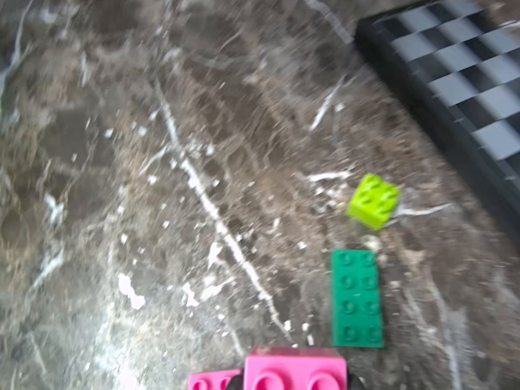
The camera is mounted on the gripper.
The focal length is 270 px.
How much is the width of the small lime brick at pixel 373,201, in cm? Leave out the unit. 3.1
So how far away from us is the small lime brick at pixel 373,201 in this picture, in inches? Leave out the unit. 8.6
